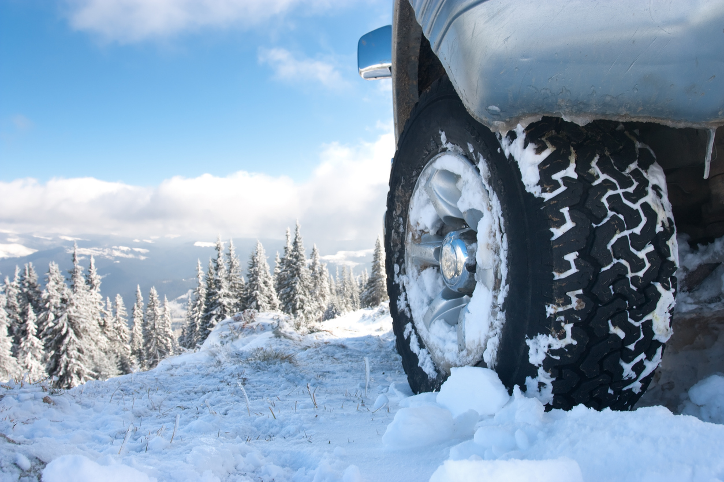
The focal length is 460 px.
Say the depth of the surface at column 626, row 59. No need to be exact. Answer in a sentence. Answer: The surface at column 626, row 59 has a depth from the camera of 61cm.
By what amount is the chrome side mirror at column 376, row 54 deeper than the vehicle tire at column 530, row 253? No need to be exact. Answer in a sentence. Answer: Relative to the camera, the chrome side mirror at column 376, row 54 is deeper than the vehicle tire at column 530, row 253 by 76cm.
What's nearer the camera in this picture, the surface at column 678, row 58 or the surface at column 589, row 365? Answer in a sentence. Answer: Between the surface at column 678, row 58 and the surface at column 589, row 365, the one closer to the camera is the surface at column 678, row 58.
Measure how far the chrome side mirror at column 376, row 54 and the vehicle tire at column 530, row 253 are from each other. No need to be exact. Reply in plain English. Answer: Straight-line distance, the chrome side mirror at column 376, row 54 to the vehicle tire at column 530, row 253: 102cm.
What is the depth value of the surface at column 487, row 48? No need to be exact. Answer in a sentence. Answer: The surface at column 487, row 48 has a depth from the camera of 66cm.
